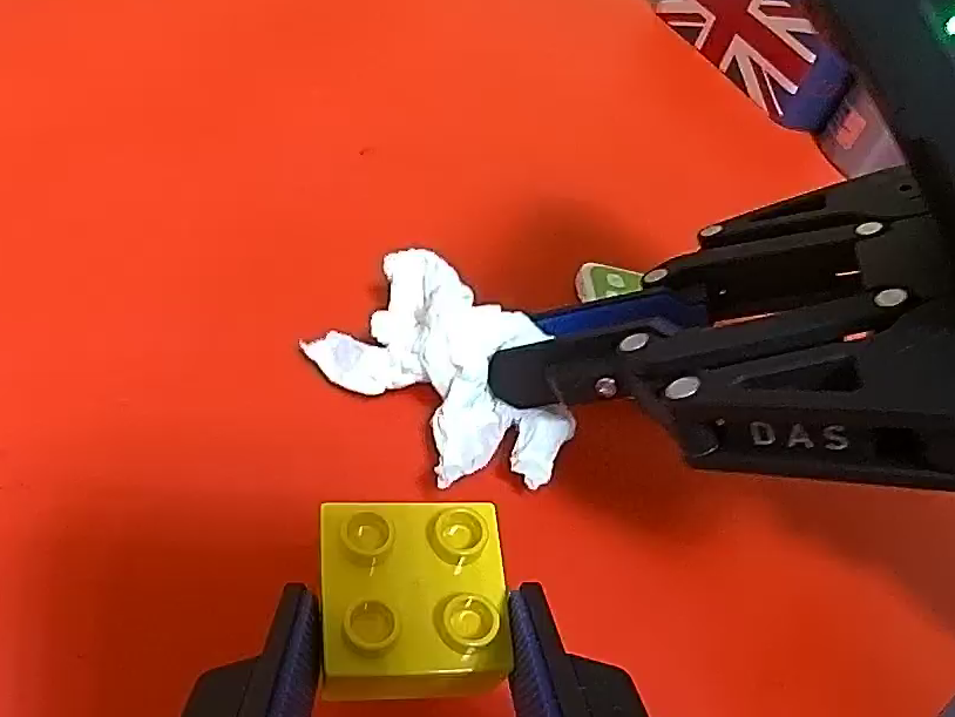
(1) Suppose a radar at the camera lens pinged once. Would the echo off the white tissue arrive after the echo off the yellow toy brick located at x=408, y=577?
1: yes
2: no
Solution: 1
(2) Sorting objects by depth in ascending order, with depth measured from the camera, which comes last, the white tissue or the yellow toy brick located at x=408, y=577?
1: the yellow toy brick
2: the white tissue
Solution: 2
